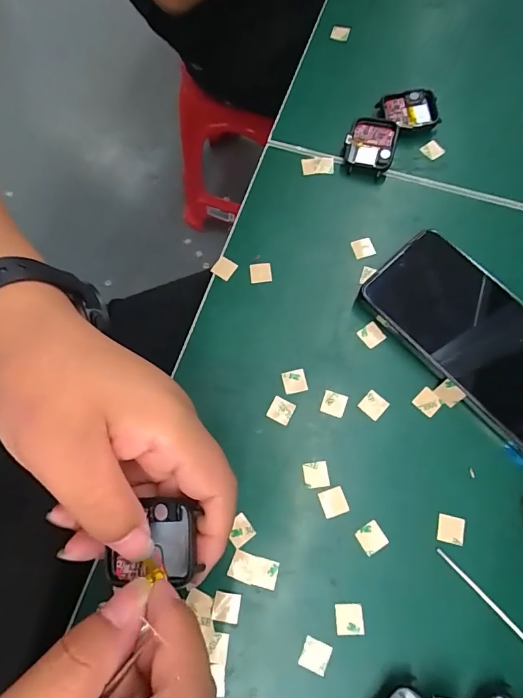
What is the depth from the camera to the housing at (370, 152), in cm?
32.9
